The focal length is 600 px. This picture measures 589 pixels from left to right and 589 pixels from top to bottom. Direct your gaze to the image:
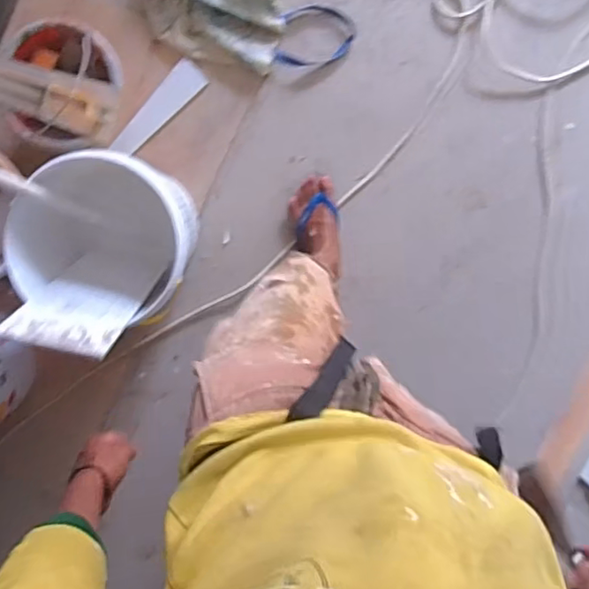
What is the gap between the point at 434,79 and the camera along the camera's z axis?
4.229 ft

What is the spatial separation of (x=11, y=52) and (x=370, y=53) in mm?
756

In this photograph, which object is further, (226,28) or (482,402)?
(482,402)

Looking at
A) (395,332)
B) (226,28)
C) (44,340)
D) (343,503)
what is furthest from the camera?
(395,332)

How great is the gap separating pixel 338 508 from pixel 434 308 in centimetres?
108.3

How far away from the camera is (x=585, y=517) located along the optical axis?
1406 mm

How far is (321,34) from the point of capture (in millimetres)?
1249

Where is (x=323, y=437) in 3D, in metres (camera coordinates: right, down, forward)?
(0.019, 0.109, 0.492)

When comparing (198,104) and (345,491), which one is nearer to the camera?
(345,491)

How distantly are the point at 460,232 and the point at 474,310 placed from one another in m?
0.180

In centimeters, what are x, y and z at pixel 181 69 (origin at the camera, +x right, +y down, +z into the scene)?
(-25.4, -50.3, 125.3)

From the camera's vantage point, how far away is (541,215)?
1346 mm

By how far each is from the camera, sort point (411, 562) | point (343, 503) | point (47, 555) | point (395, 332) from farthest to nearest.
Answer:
point (395, 332), point (47, 555), point (343, 503), point (411, 562)

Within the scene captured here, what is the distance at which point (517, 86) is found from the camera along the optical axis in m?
1.278

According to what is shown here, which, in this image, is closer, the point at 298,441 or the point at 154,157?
the point at 298,441

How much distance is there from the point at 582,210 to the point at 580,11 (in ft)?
1.372

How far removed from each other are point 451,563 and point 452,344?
3.678 feet

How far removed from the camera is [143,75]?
1.262 metres

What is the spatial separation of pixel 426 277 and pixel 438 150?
0.288m

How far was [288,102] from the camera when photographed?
1.284 metres

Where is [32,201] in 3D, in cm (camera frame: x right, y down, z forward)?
(-46.5, -16.6, 99.2)

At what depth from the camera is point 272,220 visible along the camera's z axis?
4.388 ft

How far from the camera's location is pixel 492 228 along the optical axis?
1364 mm
